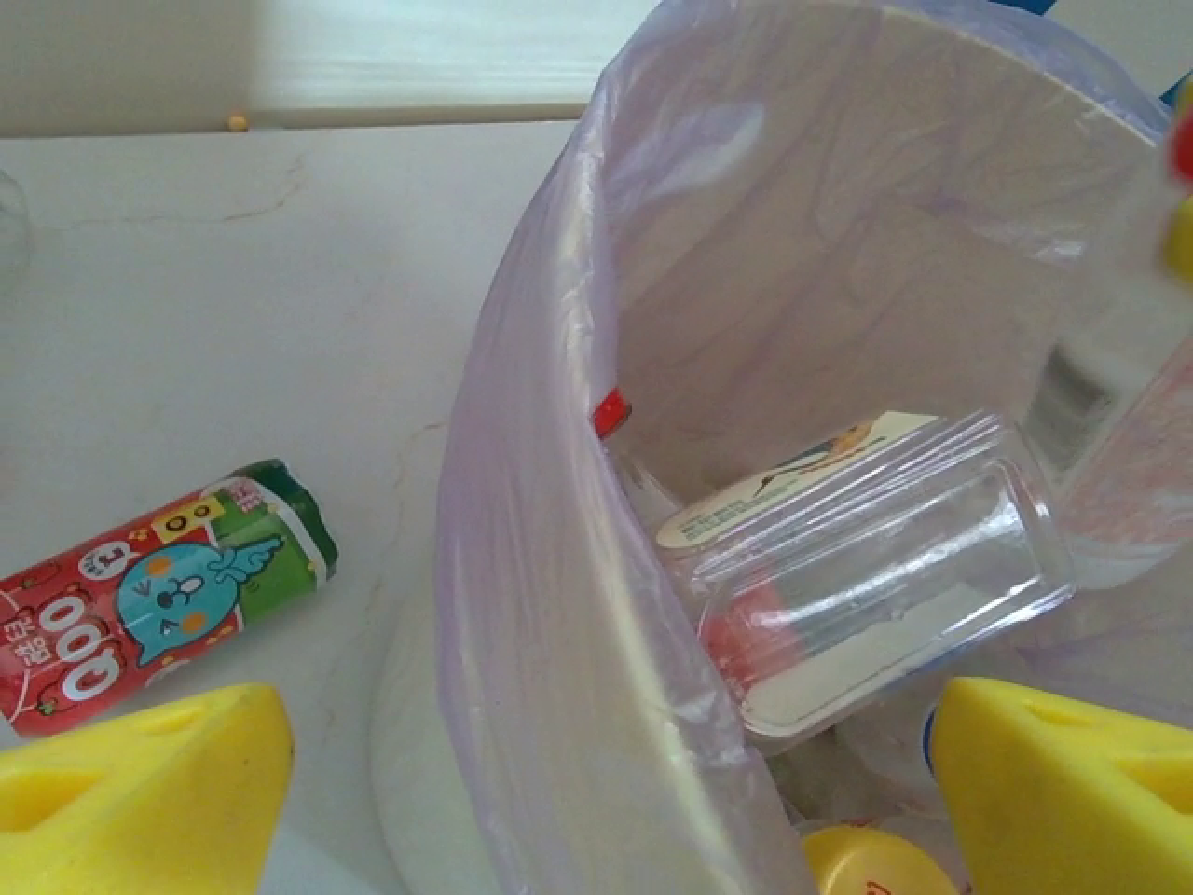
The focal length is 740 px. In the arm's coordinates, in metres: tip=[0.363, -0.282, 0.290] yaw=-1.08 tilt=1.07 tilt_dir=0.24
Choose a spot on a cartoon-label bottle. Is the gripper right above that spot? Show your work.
Cartoon-label bottle: at (125, 606)
Where the gripper would land: (609, 719)
Offset right in the image ~ -0.097 m
Offset up in the image ~ 0.072 m
Image right, in the arm's axes = (cos(yaw), sin(yaw)) = (cos(-1.08), sin(-1.08)) = (0.471, -0.882)
Image up, in the arm's axes = (-sin(yaw), cos(yaw)) = (0.882, 0.471)
Move = offset right * image right + offset up * image up = -0.097 * (0.471, -0.882) + 0.072 * (0.882, 0.471) = (0.018, 0.119) m
New position = tip + move = (0.363, -0.282) + (0.018, 0.119) = (0.381, -0.163) m
Distance to move = sqrt(0.018**2 + 0.119**2) = 0.120 m
Lined up (within 0.02 m)? 0.120 >= 0.02, so no
